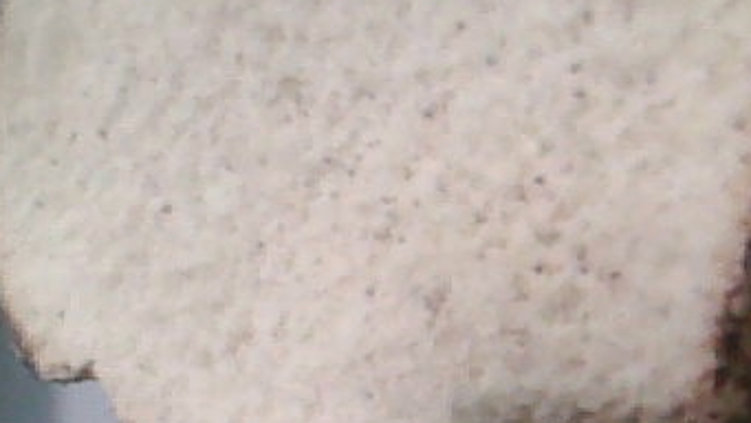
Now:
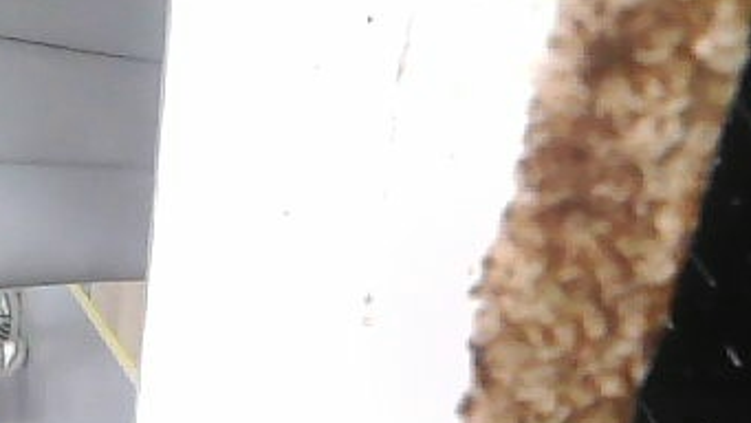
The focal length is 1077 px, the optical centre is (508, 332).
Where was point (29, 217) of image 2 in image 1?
out of view
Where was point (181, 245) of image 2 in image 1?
out of view
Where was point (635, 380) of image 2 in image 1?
moved
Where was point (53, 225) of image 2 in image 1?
out of view
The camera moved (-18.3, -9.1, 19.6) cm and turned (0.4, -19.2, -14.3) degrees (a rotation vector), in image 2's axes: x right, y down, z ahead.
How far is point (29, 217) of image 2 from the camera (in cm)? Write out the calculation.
Same point in image 1: out of view, so can't triangulate
Depth by eye ≈ 112.9 cm
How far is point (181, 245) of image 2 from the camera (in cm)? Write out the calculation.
Same point in image 1: out of view, so can't triangulate
Depth by eye ≈ 50.8 cm
